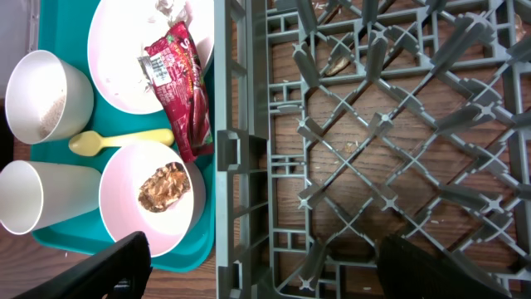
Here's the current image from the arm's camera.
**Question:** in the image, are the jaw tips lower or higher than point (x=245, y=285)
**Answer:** higher

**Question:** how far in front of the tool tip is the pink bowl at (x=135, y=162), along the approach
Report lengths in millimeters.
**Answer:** approximately 197 millimeters

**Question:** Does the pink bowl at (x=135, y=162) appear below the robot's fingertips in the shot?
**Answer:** no

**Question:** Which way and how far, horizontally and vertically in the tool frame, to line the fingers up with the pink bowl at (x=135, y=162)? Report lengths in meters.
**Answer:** 0.146 meters left, 0.070 meters down

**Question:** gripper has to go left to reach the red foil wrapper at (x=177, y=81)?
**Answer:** yes

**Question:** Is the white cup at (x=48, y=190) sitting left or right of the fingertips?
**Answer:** left

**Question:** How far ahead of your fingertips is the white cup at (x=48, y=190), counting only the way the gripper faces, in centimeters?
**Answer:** approximately 15.6 centimeters

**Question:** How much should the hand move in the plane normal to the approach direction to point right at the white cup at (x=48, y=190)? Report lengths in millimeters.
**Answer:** 220 millimeters left, 81 millimeters down

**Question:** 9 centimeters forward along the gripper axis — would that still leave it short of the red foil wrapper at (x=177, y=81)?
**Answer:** yes

